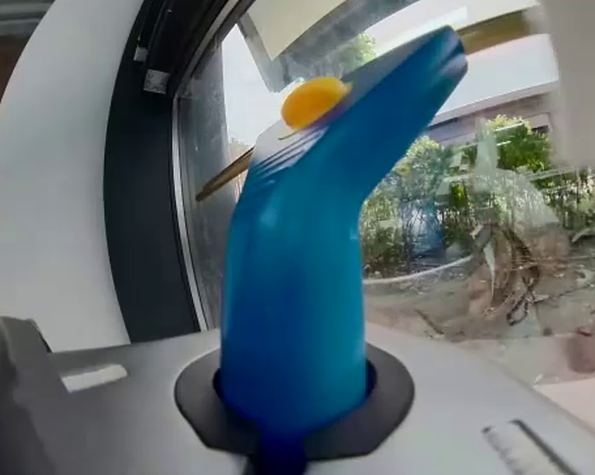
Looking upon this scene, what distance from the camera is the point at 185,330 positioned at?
0.309m

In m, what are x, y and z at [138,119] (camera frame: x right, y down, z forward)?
(-0.281, -0.198, 0.259)

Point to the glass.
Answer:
(505, 239)

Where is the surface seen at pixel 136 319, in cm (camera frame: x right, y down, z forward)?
(-25.3, 13.3, 25.8)

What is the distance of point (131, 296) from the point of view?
25.6 centimetres

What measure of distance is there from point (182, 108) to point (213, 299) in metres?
0.362

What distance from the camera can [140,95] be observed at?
254mm

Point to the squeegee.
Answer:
[296, 266]

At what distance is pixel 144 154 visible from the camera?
0.272m

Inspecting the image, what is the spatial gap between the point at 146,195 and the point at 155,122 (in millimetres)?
137

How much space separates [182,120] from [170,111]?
0.030 m

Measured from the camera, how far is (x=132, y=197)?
0.262 metres

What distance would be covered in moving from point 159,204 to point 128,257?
9.9cm

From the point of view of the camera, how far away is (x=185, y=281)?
0.316 metres

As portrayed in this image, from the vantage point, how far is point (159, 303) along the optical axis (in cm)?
28.5

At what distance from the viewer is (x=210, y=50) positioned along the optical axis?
208 mm
